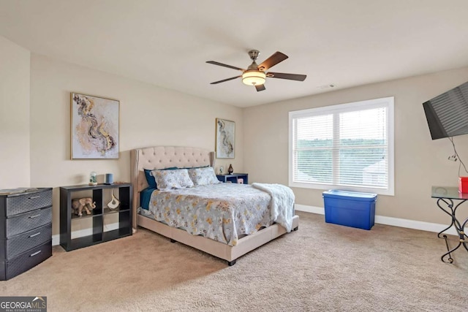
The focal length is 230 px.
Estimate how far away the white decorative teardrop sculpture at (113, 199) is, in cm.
377.1
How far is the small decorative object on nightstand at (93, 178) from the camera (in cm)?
351.6
